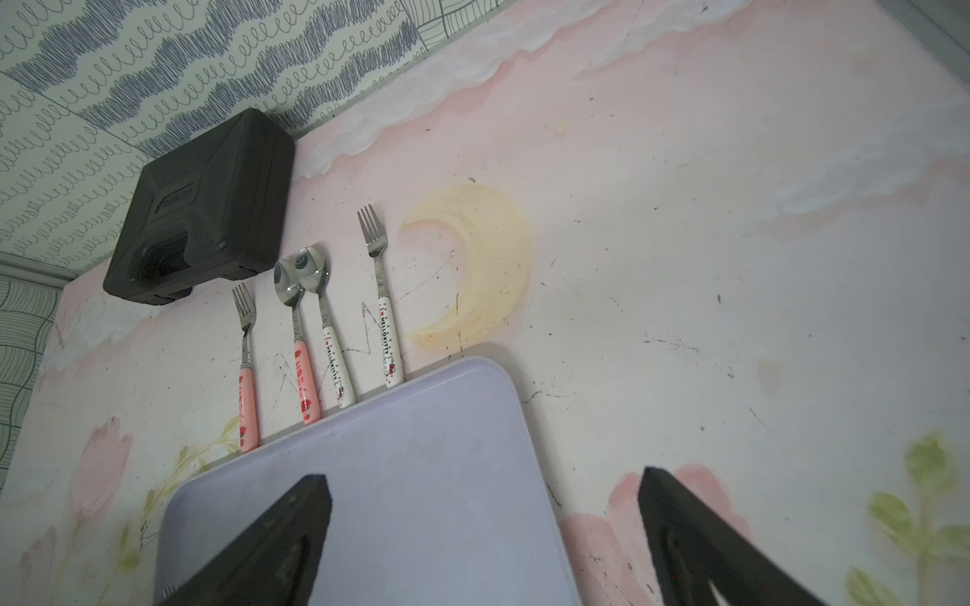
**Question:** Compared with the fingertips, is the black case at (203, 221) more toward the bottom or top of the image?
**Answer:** top

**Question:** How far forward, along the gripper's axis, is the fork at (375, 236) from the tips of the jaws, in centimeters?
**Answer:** about 28.5 centimeters

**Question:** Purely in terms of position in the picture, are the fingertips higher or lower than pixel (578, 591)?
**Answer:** higher

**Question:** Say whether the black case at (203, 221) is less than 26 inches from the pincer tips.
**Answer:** yes

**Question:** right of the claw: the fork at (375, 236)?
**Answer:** no

